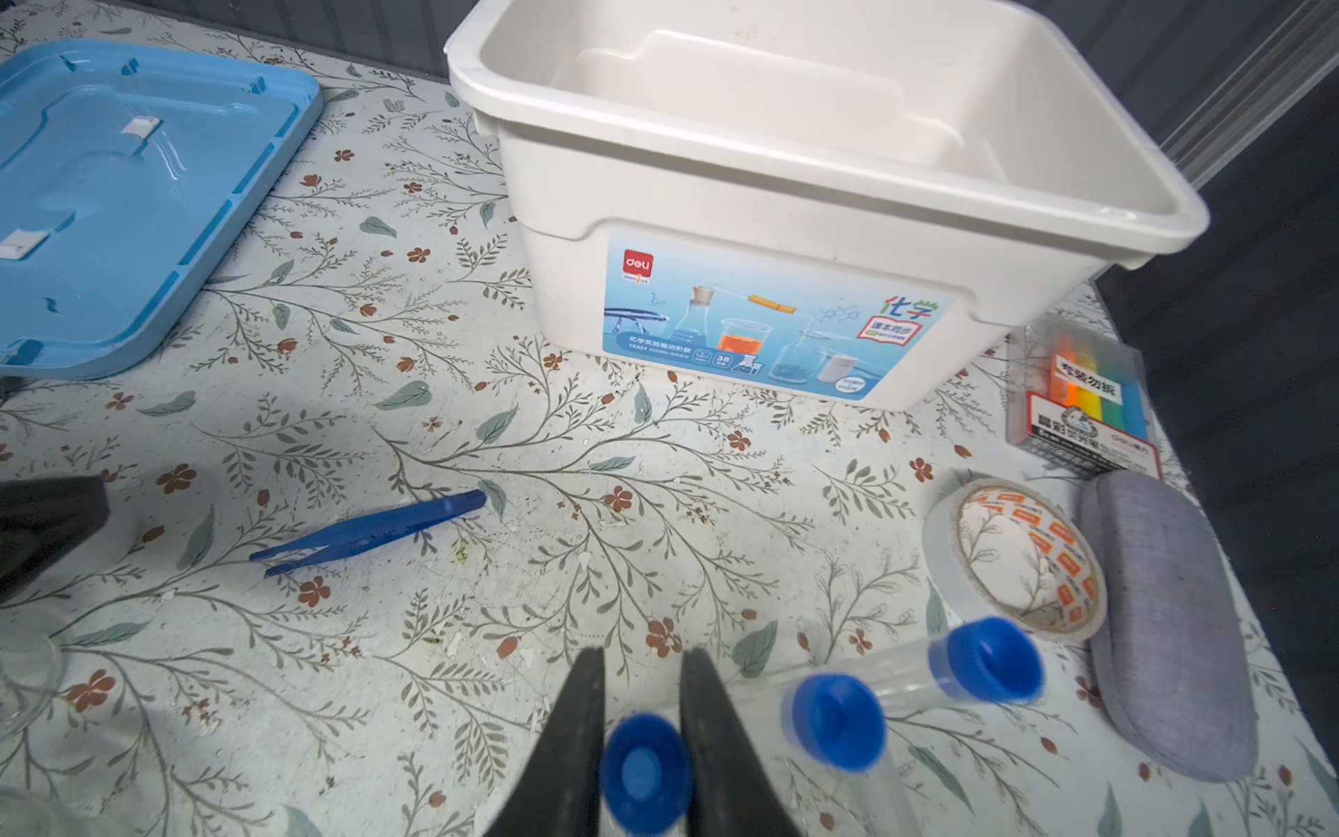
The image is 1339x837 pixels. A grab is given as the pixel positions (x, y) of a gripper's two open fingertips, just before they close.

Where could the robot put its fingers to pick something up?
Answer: [[383, 501], [391, 560]]

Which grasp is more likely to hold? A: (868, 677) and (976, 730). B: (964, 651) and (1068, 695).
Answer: A

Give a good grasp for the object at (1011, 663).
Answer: [[894, 595], [956, 764]]

